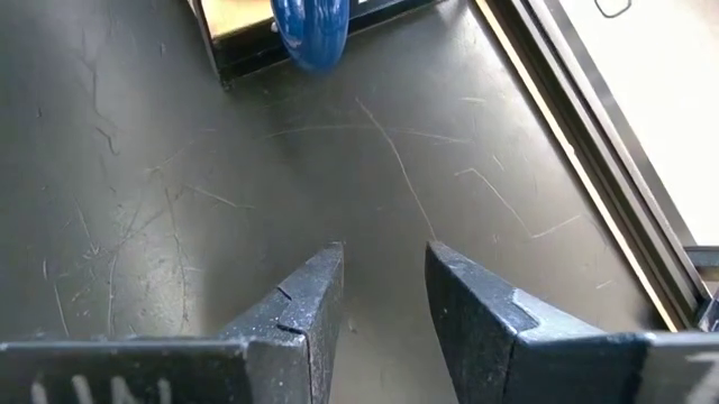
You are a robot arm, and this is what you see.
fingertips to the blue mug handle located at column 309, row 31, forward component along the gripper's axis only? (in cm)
6.1 centimetres

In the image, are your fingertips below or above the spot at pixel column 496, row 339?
Above

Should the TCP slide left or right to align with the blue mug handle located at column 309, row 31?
Left

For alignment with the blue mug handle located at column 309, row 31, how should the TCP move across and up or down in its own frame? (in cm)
Left 3.0 centimetres and up 6.9 centimetres

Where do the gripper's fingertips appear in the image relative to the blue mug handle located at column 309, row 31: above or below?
Below

